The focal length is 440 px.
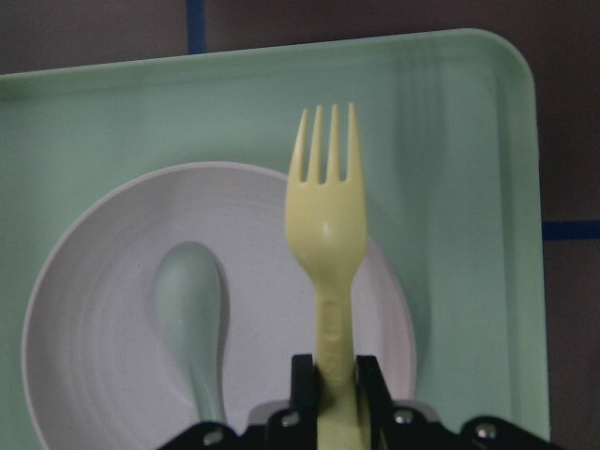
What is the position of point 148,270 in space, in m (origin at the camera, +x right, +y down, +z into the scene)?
(-0.085, 0.025, 0.243)

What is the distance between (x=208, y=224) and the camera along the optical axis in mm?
238

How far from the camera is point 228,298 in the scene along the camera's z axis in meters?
0.238

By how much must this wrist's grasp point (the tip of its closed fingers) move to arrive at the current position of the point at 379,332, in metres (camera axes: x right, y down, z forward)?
(0.029, -0.002, 0.070)

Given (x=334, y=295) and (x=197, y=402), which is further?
(x=197, y=402)

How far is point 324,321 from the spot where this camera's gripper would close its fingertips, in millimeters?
28

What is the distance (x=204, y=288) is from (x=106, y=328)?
6.4cm

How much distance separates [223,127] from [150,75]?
0.168 feet

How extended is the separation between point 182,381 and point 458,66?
226 mm

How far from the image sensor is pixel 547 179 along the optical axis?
227 mm

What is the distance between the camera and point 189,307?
235mm

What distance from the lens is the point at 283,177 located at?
0.734 ft

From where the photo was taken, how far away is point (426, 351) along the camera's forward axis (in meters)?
0.230

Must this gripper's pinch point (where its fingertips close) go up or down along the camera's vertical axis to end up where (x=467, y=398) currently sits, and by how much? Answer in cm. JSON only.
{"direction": "down", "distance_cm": 3.3}

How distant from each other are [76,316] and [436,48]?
0.245 metres

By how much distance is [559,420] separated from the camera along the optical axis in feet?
0.745

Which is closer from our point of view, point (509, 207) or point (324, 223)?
point (324, 223)

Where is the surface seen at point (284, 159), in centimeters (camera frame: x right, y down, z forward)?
(-0.9, -3.6, 23.6)

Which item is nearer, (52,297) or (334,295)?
(334,295)

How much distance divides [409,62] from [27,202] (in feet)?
0.741

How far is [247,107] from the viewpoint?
0.776 feet

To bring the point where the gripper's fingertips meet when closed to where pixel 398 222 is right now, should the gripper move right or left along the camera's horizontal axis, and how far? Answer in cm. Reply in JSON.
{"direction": "right", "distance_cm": 4.0}

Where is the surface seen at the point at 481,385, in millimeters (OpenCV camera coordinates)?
(95, 84, 229)

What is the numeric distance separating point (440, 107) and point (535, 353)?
139 mm

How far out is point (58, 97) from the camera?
24.6 centimetres
